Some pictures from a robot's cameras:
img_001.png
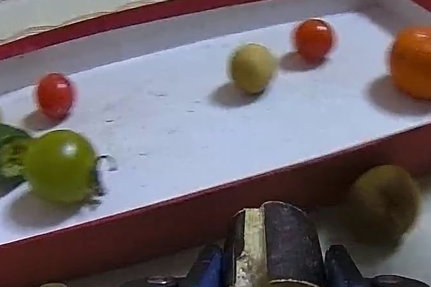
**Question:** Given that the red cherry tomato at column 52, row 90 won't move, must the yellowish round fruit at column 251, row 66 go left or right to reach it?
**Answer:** left

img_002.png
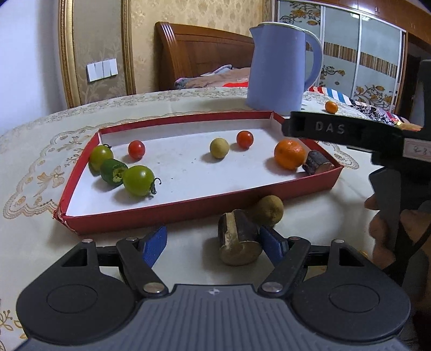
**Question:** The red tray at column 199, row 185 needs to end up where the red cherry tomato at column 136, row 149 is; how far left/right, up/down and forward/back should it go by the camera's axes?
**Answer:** 9.0 centimetres to the left / 4.9 centimetres up / 3.2 centimetres forward

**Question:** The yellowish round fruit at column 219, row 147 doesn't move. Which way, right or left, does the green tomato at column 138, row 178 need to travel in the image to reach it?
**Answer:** right

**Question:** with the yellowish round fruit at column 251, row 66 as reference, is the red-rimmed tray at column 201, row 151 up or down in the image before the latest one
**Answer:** down

